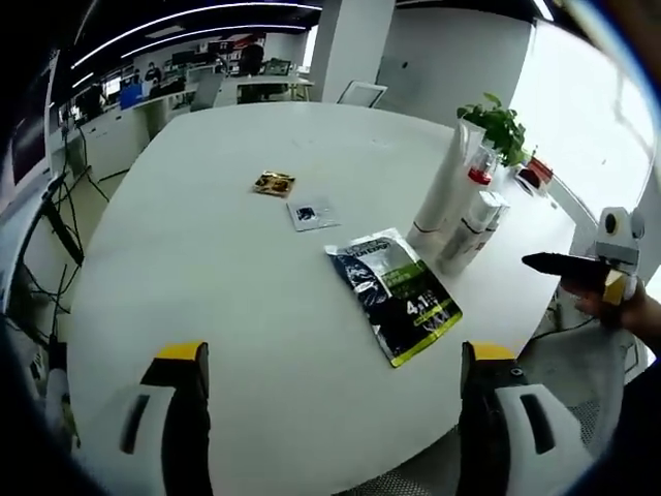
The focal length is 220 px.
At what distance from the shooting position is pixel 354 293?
23.3 centimetres

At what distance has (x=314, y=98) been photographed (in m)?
2.431

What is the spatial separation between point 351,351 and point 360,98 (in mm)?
1389

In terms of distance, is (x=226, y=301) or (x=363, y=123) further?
(x=363, y=123)

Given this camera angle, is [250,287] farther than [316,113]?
No

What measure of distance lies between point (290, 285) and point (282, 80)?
264.3 centimetres

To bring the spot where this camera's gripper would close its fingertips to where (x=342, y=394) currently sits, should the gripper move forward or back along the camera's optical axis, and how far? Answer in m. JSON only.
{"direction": "forward", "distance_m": 0.036}

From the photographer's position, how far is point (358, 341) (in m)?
0.198

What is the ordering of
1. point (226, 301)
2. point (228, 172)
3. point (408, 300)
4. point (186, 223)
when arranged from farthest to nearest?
point (228, 172) > point (186, 223) > point (408, 300) > point (226, 301)

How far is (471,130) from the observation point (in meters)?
0.180

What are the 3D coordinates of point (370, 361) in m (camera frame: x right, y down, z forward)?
(0.033, 0.109, 0.186)

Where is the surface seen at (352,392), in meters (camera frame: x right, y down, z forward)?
(0.016, 0.130, 0.163)

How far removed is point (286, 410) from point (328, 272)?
0.156m

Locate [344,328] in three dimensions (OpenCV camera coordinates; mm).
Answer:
(9, 81, 206)

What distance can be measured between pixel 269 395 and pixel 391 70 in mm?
3859

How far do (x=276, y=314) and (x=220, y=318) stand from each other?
0.191 ft

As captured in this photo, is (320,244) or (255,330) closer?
(255,330)

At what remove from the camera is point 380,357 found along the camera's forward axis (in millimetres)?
190

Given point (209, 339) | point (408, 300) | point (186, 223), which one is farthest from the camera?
point (186, 223)

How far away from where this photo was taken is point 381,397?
16.2 centimetres

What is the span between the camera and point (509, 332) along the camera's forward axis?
0.727 ft

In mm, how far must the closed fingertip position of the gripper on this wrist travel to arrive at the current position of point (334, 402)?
90

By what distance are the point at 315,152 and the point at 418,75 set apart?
3.062 metres

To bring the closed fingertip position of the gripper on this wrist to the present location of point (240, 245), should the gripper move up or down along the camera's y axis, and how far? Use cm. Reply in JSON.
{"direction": "up", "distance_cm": 5.2}

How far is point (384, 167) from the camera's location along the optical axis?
47.0 cm

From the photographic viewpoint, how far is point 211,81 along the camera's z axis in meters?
1.256

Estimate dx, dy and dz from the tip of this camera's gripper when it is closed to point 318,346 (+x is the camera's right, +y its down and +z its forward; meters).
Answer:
(-0.013, 0.043, 0.064)
